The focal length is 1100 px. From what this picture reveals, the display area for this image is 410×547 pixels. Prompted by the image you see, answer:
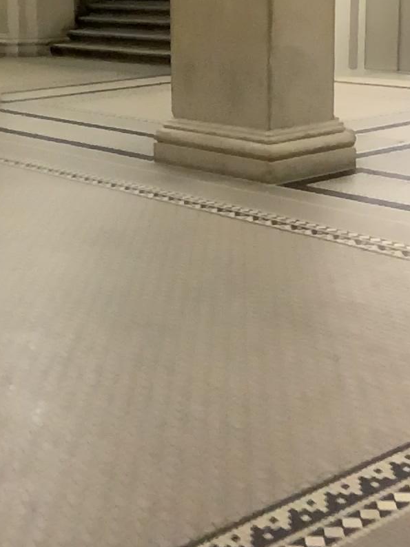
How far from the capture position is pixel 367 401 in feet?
10.6

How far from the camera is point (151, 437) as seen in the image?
2.99 metres

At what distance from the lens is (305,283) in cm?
430

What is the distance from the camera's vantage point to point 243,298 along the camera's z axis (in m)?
4.12

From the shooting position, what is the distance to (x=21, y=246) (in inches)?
189
